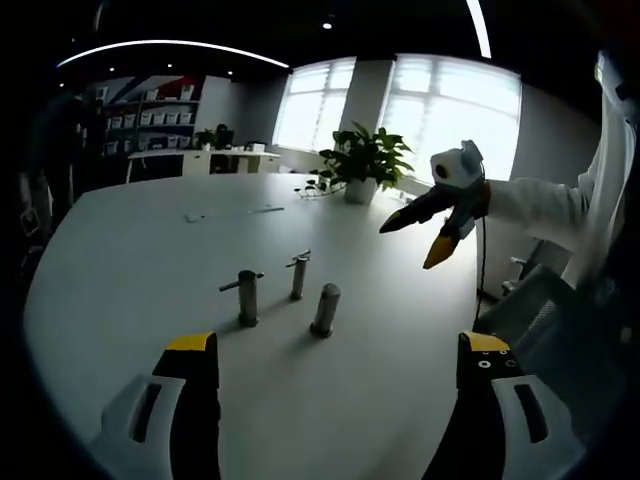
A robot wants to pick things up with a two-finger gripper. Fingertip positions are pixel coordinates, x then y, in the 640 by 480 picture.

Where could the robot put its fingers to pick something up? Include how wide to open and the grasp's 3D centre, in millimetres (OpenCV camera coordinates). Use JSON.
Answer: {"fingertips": [[284, 273], [308, 284]], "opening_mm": 37, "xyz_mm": [-48, 44, 268]}

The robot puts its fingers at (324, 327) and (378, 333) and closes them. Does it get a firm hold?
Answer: No

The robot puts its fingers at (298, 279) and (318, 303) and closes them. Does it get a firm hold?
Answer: No

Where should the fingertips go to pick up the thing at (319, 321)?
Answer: [[311, 300], [341, 320]]

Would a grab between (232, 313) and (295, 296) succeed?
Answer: No

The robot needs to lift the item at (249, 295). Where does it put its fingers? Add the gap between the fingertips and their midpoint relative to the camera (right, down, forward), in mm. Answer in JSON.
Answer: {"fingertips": [[224, 296], [266, 293]], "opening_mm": 48, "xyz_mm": [-96, 55, 213]}

